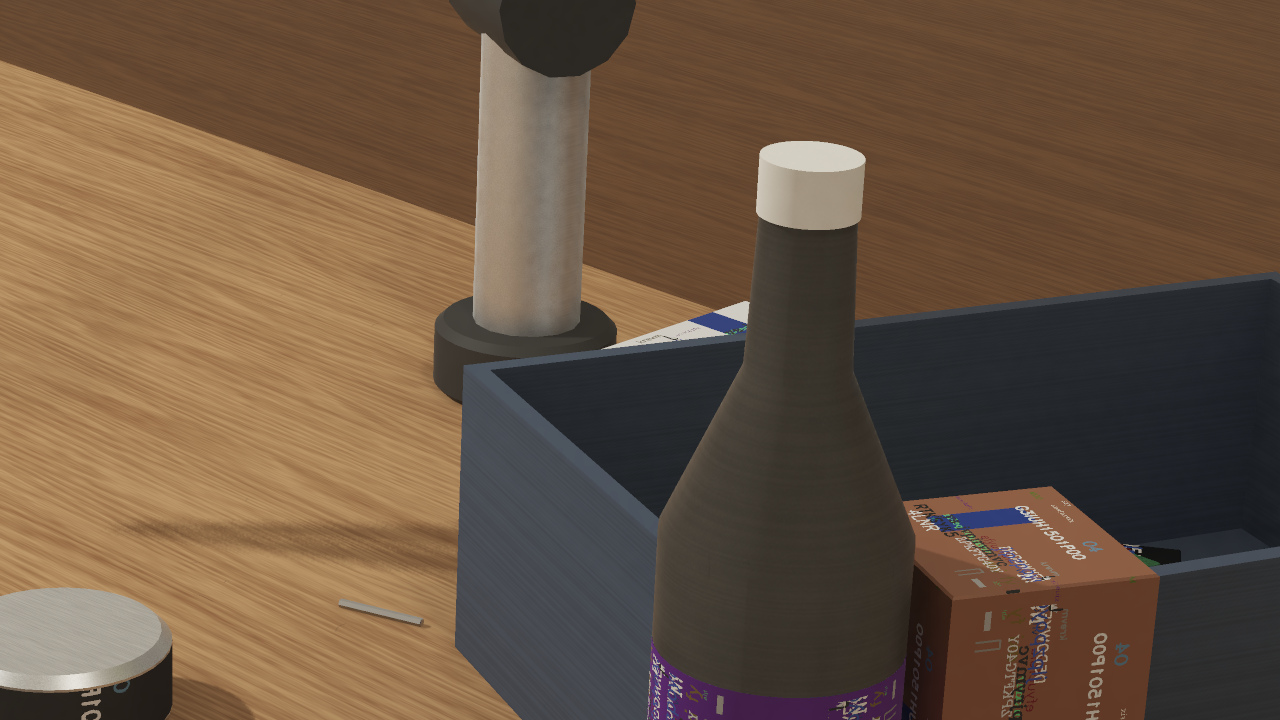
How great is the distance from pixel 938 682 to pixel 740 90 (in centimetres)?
384.8

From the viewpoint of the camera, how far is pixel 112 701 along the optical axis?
120.6 centimetres

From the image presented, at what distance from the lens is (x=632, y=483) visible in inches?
51.88

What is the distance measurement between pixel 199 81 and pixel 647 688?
3.65 meters

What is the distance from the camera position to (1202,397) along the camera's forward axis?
1.43 meters

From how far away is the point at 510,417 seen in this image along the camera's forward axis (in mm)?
1237

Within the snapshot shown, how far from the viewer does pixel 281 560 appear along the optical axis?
1388 mm

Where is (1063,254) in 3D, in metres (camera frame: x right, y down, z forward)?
(0.533, -0.133, 4.153)

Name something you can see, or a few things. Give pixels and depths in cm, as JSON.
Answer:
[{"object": "bottle", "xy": [788, 491], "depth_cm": 93.7}]

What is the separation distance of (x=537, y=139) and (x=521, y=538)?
33.0cm

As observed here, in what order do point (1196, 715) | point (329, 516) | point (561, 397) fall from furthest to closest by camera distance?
1. point (329, 516)
2. point (561, 397)
3. point (1196, 715)

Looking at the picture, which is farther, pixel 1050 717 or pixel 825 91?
pixel 825 91

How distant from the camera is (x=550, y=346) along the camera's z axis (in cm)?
154.6

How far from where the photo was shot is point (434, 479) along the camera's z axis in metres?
1.48

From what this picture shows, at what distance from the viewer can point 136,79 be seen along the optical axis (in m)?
4.70

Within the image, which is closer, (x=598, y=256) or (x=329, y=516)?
(x=329, y=516)

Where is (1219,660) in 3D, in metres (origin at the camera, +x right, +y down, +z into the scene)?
(0.201, 0.104, 1.142)

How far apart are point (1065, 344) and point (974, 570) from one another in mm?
413
